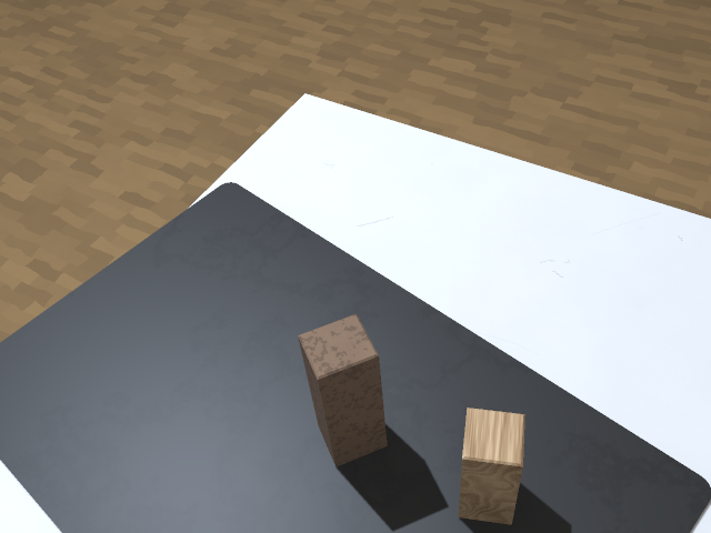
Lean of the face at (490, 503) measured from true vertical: 0 degrees
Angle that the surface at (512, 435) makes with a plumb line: 90 degrees
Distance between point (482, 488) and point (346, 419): 6.3 cm
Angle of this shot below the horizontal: 48 degrees
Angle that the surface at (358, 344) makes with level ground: 0 degrees
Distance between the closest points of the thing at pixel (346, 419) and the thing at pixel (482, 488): 3.6 cm
